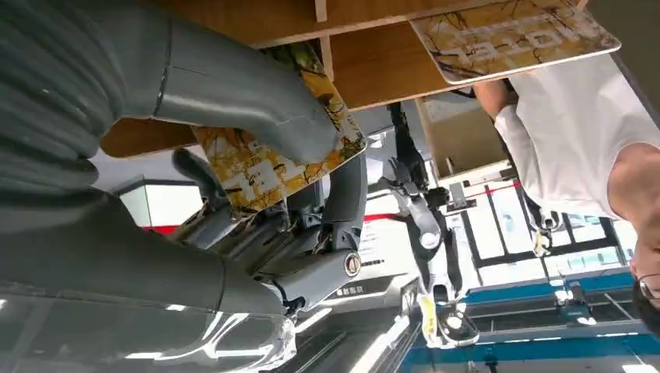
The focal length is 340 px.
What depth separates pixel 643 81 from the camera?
14.7 cm

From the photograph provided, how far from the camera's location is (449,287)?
1.713m

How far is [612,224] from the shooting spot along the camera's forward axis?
265.85 inches

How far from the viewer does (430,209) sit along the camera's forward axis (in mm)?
1805

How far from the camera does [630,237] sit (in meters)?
6.561

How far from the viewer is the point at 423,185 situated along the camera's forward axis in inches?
74.63

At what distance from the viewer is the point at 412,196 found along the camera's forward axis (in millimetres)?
1786
